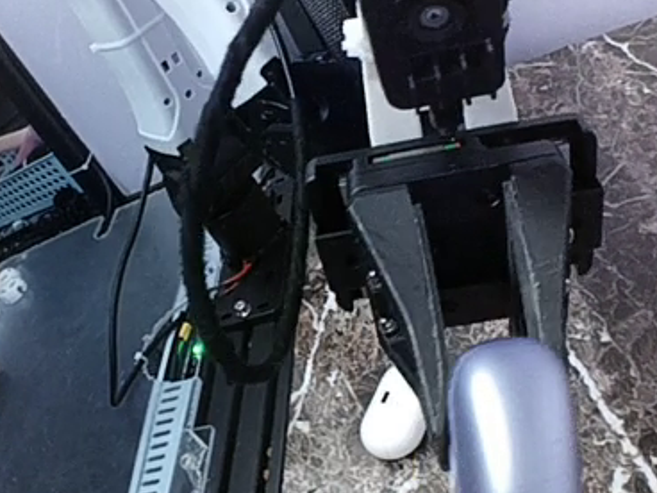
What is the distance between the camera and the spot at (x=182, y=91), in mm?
It's roughly 426 millimetres from the lens.
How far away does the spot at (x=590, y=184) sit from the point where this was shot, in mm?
Around 197 millimetres.
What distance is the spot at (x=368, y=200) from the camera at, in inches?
About 7.2 inches from the camera.
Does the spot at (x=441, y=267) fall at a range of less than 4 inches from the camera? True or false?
False
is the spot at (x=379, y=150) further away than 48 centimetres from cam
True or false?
False
